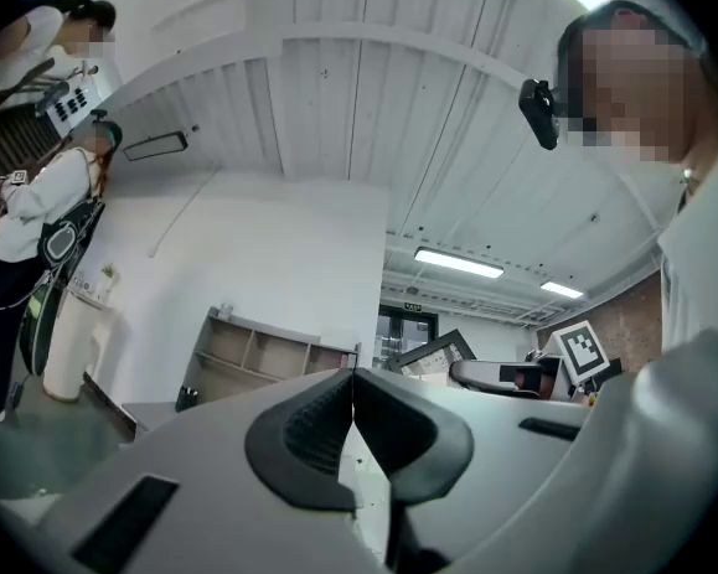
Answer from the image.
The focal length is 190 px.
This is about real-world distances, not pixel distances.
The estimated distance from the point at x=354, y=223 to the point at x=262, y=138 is 4 ft.
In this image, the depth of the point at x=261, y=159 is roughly 5 ft.
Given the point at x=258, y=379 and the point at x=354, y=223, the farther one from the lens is the point at x=354, y=223.
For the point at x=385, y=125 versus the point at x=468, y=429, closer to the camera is the point at x=468, y=429.
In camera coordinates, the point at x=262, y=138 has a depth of 5 ft.
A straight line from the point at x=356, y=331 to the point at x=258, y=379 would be 2 ft long.
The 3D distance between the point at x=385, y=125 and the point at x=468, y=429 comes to 6 ft.
